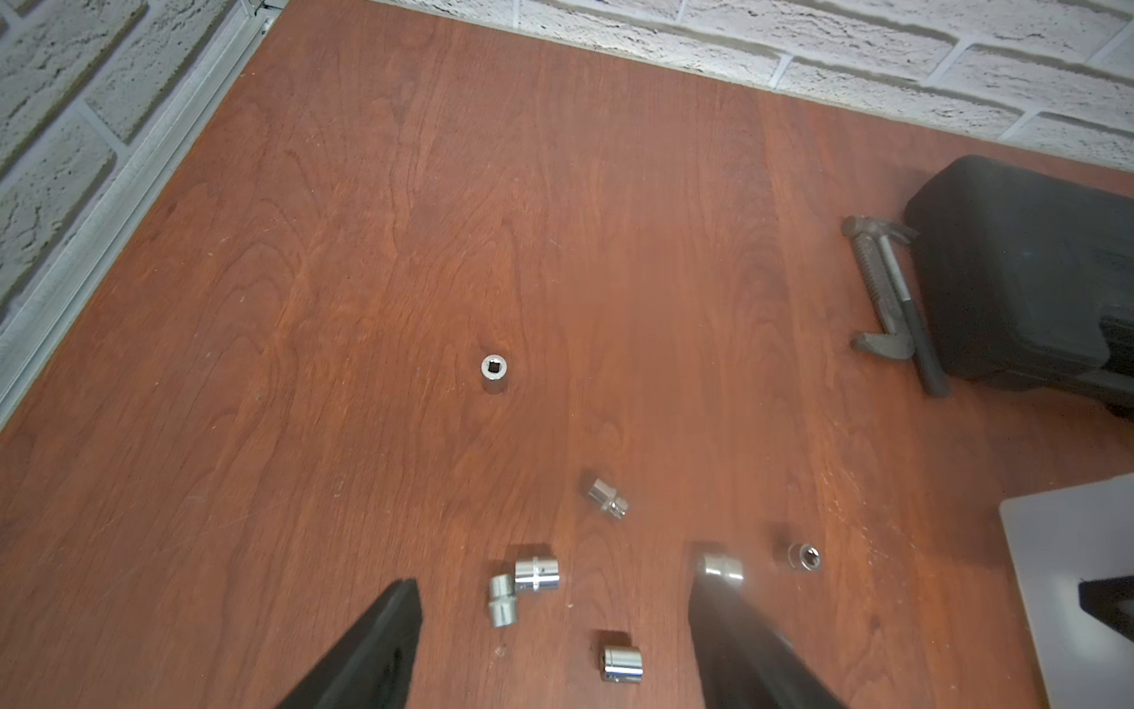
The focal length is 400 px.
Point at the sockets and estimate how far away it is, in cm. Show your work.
Position in the image: (535, 575)
Endpoints: (514, 574), (559, 574)
Size in pixels = 559 - 514 = 45 px
Physical size ~ 2.5 cm
Distance from the camera = focal length * physical size / size in pixels = 400 * 2.5 / 45 = 22.2 cm
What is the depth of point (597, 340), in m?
0.305
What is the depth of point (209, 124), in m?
0.339
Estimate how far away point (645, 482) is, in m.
0.268
